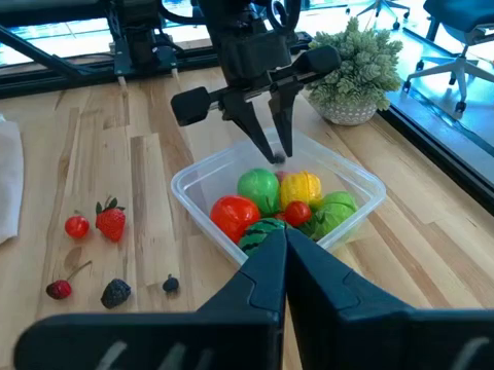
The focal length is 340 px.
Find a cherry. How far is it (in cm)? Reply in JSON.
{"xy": [58, 288], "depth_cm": 31.9}
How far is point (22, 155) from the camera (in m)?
0.492
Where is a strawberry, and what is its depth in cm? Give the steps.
Pixel: (111, 220)
Opposite edges: (97, 219), (125, 219)
Span in the image = 125 − 97 = 28 px
Physical span ≈ 3.0 cm
Depth = focal length × physical span ÷ span in the image = 340 × 3.0 ÷ 28 = 36.4 cm
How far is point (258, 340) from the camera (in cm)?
3.6
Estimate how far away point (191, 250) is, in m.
0.367
